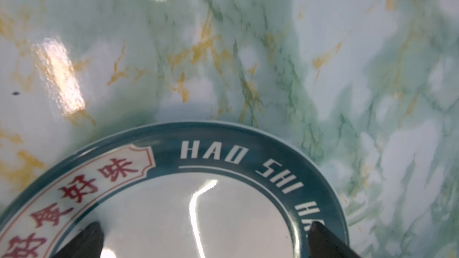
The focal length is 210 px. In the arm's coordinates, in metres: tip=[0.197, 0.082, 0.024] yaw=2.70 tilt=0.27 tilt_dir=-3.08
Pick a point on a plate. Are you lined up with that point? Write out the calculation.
Plate: at (206, 199)
Spot straight below the gripper: (193, 203)
Offset right in the image ≈ 0.007 m
Offset up in the image ≈ 0.002 m
Image right, in the arm's axes = (cos(yaw), sin(yaw)) = (cos(2.70), sin(2.70)) = (-0.904, 0.427)
Image up, in the arm's axes = (-sin(yaw), cos(yaw)) = (-0.427, -0.904)
Move = offset right · image right + offset up · image up = 0.007 · (-0.904, 0.427) + 0.002 · (-0.427, -0.904) = (-0.007, 0.001) m
Target = tip + move = (0.197, 0.082) + (-0.007, 0.001) = (0.190, 0.083) m
Length of the move = √((-0.007)² + 0.001²) = 0.007 m
Lined up (within 0.02 m)? 0.007 < 0.02, so yes
